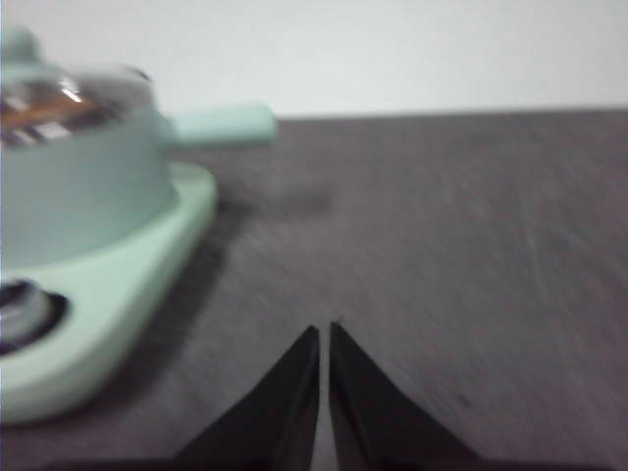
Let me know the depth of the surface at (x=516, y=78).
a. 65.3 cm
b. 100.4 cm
a
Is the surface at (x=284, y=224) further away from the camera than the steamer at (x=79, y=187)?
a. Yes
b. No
a
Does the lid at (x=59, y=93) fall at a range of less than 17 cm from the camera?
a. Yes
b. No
b
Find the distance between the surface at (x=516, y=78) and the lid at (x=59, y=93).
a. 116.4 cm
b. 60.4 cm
b
